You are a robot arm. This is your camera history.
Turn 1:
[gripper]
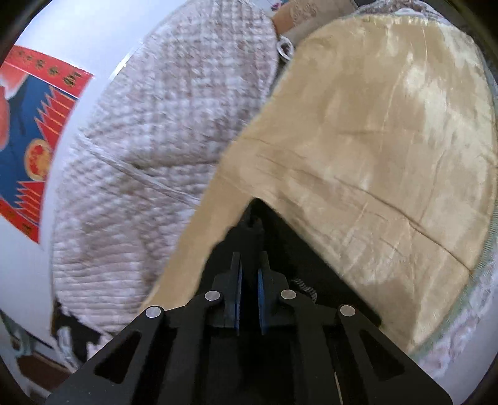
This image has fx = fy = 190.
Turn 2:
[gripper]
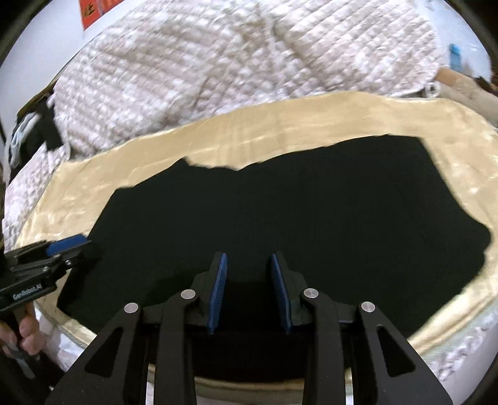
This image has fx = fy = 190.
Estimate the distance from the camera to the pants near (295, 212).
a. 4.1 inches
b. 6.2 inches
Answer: b. 6.2 inches
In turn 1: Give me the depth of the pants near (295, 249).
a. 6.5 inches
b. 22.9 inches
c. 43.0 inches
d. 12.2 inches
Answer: a. 6.5 inches
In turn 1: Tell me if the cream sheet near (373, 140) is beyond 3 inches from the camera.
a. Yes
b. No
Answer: a. Yes
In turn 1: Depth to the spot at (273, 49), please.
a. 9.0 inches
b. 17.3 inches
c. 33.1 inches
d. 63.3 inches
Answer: b. 17.3 inches
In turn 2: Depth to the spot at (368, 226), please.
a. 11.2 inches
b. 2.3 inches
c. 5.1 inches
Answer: c. 5.1 inches
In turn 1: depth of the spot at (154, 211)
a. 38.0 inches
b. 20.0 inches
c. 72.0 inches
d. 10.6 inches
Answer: b. 20.0 inches
